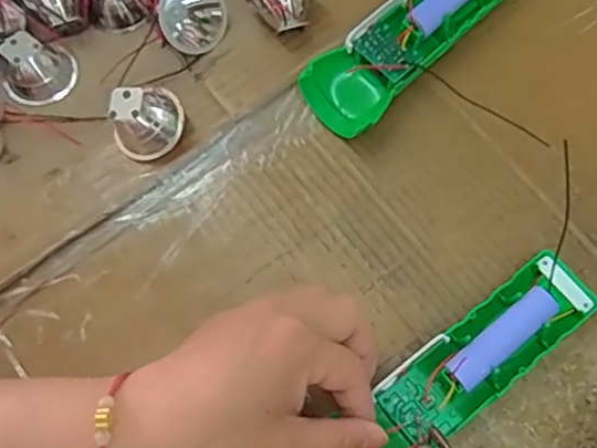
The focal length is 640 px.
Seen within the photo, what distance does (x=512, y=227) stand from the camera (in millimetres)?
344

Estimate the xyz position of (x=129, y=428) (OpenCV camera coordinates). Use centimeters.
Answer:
(-6.3, 7.8, 24.8)

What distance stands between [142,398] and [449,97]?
0.801ft

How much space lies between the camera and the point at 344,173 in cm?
37.7

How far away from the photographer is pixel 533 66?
38.3 centimetres

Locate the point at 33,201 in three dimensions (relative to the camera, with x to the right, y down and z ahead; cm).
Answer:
(-14.6, -1.2, 37.6)

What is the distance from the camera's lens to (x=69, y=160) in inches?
15.24

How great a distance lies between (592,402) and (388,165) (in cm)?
17.2

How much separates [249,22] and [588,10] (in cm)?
21.3

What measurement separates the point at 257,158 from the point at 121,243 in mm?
91

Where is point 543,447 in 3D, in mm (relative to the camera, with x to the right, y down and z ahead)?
(124, 114, 308)

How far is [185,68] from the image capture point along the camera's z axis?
15.77 inches

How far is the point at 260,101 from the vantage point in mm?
392

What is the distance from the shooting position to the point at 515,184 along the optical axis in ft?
1.158

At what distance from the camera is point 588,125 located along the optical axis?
0.363 metres

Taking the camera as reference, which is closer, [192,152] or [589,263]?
[589,263]

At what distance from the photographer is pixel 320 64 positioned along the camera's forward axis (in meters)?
0.371

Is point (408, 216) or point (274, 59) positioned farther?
point (274, 59)

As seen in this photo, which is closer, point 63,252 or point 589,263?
point 589,263

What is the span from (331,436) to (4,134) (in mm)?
254
